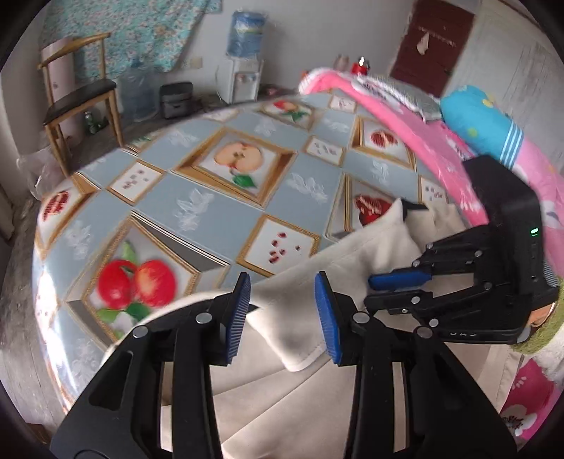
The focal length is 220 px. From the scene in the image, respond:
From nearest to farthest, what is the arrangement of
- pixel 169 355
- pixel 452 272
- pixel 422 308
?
1. pixel 169 355
2. pixel 422 308
3. pixel 452 272

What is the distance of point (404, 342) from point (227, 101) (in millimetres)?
1771

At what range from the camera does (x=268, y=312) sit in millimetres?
139

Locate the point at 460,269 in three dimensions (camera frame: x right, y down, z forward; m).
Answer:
(0.158, 0.040, 0.143)

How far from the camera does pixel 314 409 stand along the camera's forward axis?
108 millimetres

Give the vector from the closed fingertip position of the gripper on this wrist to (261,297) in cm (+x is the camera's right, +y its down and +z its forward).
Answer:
(-1.5, 1.6, 1.4)

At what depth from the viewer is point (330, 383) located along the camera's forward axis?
122mm

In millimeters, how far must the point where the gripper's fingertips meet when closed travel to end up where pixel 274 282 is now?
29

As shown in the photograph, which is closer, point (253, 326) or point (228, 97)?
point (253, 326)

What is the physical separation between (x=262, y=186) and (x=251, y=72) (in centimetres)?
154.3

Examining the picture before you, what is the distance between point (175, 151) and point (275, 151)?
5.86 inches

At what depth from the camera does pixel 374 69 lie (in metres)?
2.068

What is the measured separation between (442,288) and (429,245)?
0.067 m

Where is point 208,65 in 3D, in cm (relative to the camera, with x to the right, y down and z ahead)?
(-58.9, -123.5, 127.0)

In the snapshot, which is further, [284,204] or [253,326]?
[284,204]

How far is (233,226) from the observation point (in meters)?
0.216

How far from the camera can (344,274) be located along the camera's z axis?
0.591ft

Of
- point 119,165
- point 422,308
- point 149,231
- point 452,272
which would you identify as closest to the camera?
point 422,308

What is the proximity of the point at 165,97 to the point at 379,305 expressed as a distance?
1471mm

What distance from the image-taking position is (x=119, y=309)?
0.450ft

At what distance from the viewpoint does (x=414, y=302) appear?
0.135 metres

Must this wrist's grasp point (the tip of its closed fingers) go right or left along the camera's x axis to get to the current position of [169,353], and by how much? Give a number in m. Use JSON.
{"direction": "left", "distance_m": 0.042}

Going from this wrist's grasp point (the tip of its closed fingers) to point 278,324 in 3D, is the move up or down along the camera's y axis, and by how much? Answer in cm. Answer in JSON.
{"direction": "down", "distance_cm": 3.3}

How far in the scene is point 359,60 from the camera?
787 mm

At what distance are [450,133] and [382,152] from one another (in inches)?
28.73

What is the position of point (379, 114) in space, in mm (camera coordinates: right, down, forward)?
(246, -282, 464)

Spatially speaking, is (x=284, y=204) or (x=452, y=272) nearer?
(x=452, y=272)
